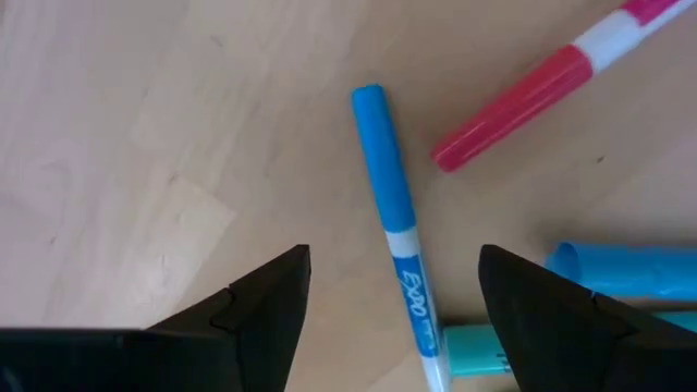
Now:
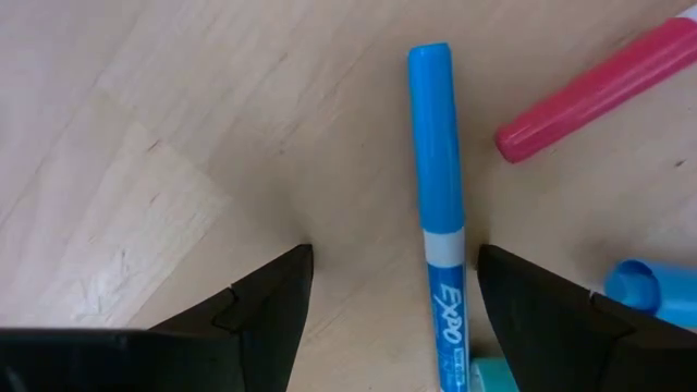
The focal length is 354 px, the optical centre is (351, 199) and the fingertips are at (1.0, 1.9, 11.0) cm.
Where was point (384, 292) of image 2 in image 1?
[364, 277]
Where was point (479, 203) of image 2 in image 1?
[431, 203]
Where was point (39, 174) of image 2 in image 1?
[96, 204]
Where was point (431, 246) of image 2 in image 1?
[392, 242]
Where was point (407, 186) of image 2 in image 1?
[371, 195]
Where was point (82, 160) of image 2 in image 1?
[123, 192]
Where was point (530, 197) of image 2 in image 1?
[473, 196]
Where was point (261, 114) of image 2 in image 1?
[249, 147]
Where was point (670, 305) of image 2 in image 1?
[593, 278]
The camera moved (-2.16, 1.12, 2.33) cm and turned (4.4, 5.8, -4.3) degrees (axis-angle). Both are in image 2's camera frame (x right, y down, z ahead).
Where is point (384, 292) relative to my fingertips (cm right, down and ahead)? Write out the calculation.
In image 1: (364, 277)
Lens distortion: small
Corrected for the turn = (364, 277) rotated by (-4.4, -5.8, 4.3) degrees = (321, 306)
Shift in x = 321 - 384 = -63 px
Pixels from centre = 321 - 351 = -30 px
Depth = (focal length · move right - pixels from centre · move ahead) / shift = (354 · (-2.16) - (-30) · 2.33) / (-63) = (-764.64 - (-69.9)) / (-63) = -694.74 / (-63) = 11.0 cm
Right of the camera = (x - centre x) · depth / focal length = (384 - 351) · 11.0 / 354 = 1.0 cm
Down from the camera = (y - centre y) · depth / focal length = (292 - 199) · 11.0 / 354 = 2.9 cm
Offset = (right, down, depth) - fingertips = (1.0, 2.9, 11.0) - (1.0, 1.9, 11.0) = (0.0, 1.0, 0.0) cm
If I closed now, would that point be between the fingertips? yes
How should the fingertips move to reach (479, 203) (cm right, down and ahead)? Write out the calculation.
In image 1: (431, 203)
Lens distortion: small
Corrected for the turn = (431, 203) rotated by (-4.4, -5.8, 4.3) degrees = (393, 235)
Shift in x = 393 - 479 = -86 px
Pixels from centre = 393 - 351 = 42 px
Depth = (focal length · move right - pixels from centre · move ahead) / shift = (354 · (-2.16) - 42 · 2.33) / (-86) = (-764.64 - 97.86) / (-86) = -862.5 / (-86) = 10.0 cm
Right of the camera = (x - centre x) · depth / focal length = (479 - 351) · 10.0 / 354 = 3.6 cm
Down from the camera = (y - centre y) · depth / focal length = (203 - 199) · 10.0 / 354 = 0.1 cm
Offset = (right, down, depth) - fingertips = (3.6, 0.1, 10.0) - (1.0, 1.9, 11.0) = (2.6, -1.8, -1.0) cm
If I closed now, would that point be between the fingertips? no
